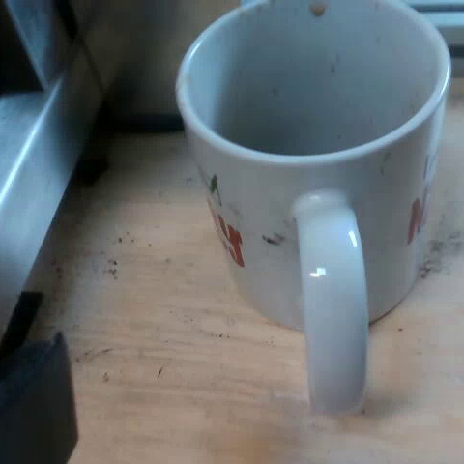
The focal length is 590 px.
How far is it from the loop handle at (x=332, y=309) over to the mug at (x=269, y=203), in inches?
approx. 1.6 in

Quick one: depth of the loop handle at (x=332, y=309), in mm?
approx. 156 mm

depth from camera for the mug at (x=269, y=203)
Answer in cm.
approx. 17.6 cm

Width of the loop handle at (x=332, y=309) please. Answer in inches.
approx. 0.7 in

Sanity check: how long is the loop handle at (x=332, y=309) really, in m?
approx. 0.066 m

